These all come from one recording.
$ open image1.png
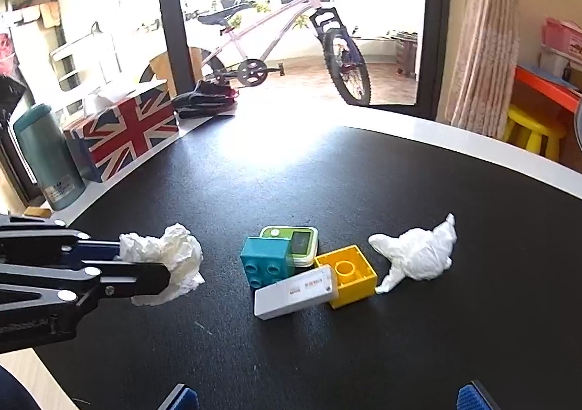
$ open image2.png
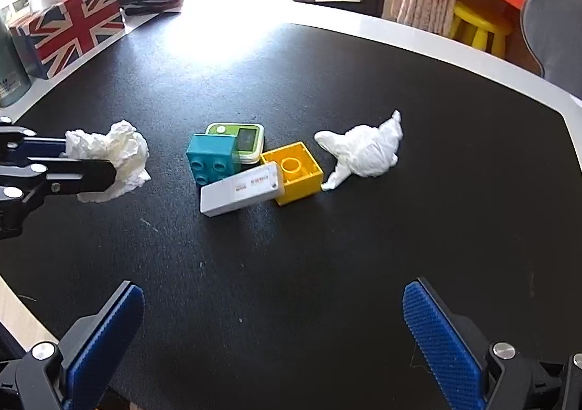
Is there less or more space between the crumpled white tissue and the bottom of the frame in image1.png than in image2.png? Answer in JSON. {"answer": "less"}
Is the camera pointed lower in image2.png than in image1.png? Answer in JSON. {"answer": "yes"}
